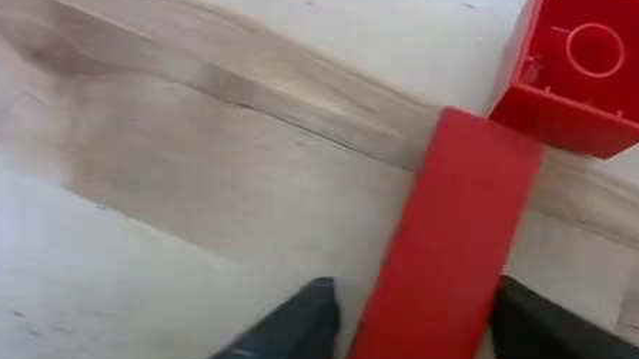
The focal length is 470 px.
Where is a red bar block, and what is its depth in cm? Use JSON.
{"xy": [431, 298], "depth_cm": 8.3}
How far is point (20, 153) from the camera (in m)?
0.095
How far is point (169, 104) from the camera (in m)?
0.099
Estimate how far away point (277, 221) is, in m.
0.098
